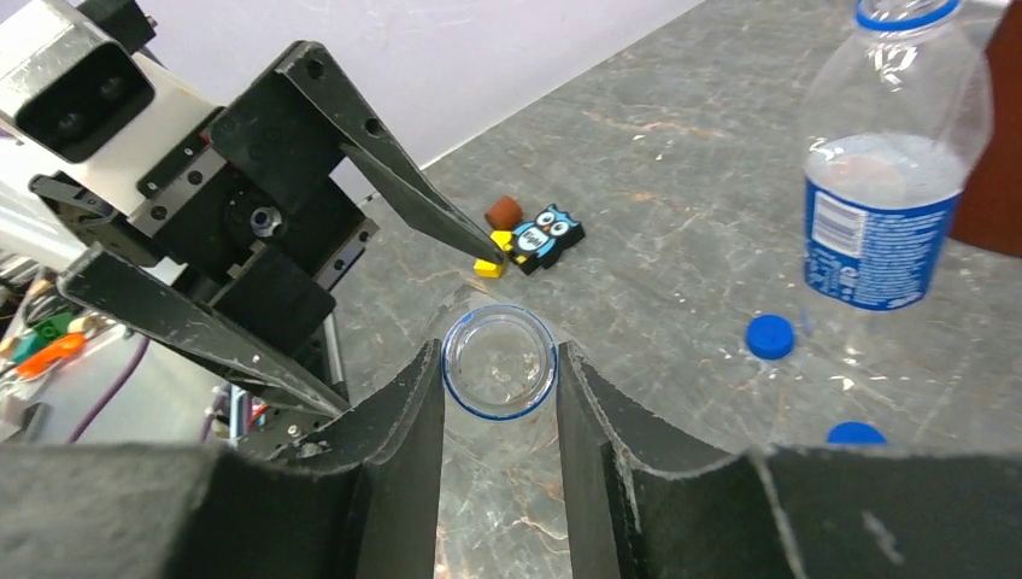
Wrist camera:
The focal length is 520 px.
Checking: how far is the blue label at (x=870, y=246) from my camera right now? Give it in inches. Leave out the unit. 9.7
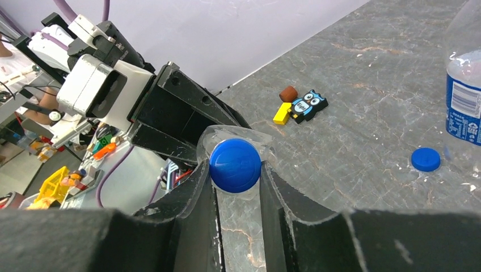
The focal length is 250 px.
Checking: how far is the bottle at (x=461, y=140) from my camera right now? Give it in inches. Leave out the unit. 9.9
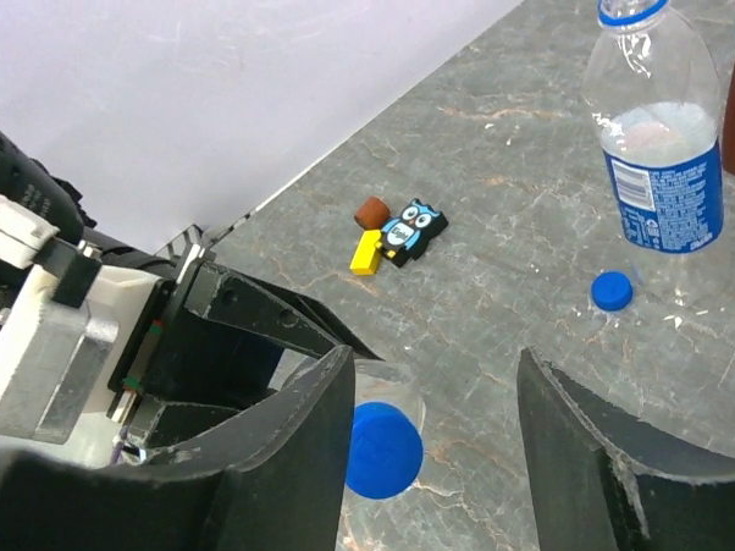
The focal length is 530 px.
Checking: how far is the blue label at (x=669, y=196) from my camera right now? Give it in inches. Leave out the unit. 11.4
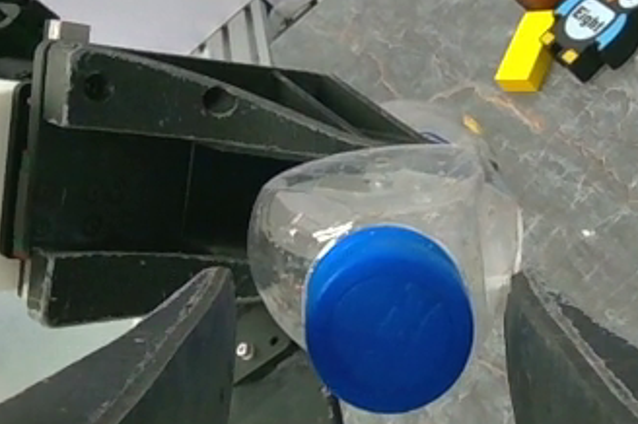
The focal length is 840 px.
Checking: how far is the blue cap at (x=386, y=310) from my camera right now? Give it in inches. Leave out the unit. 5.7
